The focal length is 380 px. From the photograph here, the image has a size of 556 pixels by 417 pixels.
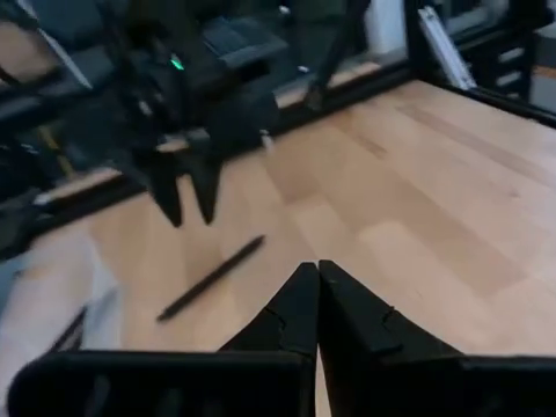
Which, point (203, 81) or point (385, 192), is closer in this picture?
point (203, 81)

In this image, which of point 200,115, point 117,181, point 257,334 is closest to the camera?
point 257,334

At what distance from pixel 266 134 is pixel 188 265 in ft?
0.899

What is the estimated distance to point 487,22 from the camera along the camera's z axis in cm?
68.4

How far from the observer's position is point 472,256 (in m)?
0.321

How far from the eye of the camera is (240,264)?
0.402 meters

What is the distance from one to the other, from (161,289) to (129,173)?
146mm

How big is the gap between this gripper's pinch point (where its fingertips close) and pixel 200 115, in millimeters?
211

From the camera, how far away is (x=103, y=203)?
1.980 ft

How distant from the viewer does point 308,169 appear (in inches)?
20.22

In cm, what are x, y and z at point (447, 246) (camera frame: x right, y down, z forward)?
(15.4, 3.4, 33.7)

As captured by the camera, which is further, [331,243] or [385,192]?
[385,192]

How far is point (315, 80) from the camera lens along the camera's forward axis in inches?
23.85

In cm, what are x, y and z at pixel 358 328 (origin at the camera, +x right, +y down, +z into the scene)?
(1.4, 2.1, 6.5)

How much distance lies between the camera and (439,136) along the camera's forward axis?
48.6 centimetres

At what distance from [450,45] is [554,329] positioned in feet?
1.575

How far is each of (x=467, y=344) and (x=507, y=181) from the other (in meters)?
0.202

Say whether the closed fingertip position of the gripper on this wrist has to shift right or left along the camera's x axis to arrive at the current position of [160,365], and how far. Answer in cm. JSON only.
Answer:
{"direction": "left", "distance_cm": 2.2}

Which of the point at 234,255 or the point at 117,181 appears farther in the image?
the point at 117,181

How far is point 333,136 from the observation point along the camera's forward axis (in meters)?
0.570

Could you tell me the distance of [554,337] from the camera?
247 mm

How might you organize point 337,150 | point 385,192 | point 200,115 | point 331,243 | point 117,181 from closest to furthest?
1. point 200,115
2. point 331,243
3. point 385,192
4. point 337,150
5. point 117,181

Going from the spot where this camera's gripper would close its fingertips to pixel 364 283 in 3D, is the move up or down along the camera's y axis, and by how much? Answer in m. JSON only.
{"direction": "down", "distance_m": 0.046}

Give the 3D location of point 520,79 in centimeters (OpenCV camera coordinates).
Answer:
(45.1, -24.0, 68.9)

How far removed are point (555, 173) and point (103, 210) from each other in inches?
23.72

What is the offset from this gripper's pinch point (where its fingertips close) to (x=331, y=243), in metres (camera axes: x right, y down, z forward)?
(0.044, 0.016, 0.275)

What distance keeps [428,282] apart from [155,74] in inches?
10.72
